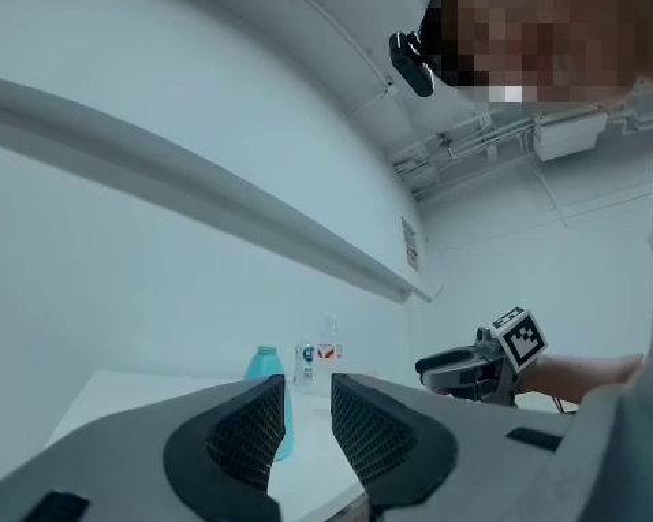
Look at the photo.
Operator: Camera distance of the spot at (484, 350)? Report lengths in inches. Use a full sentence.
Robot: The estimated depth of the spot at (484, 350) from the camera is 10.6 in.
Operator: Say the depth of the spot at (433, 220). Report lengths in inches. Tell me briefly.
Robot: The depth of the spot at (433, 220) is 109.8 in.
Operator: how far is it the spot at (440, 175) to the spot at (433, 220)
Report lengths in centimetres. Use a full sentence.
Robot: The vector from the spot at (440, 175) to the spot at (433, 220) has a length of 67.2 cm.
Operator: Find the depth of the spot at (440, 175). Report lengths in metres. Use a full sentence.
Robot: The camera sees the spot at (440, 175) at a depth of 2.733 m.
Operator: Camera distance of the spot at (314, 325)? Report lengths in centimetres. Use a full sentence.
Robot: Seen from the camera, the spot at (314, 325) lies at a depth of 104.2 cm.
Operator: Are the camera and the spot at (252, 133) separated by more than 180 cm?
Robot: no
